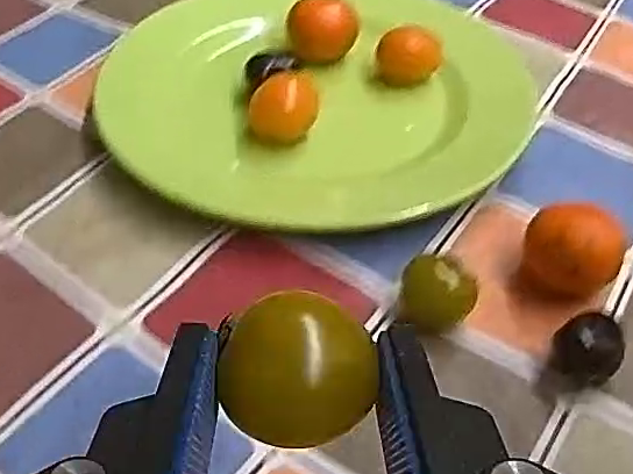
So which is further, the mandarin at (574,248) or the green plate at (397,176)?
The green plate
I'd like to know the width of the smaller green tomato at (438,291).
3.0 cm
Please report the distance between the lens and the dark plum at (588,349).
22.7 cm
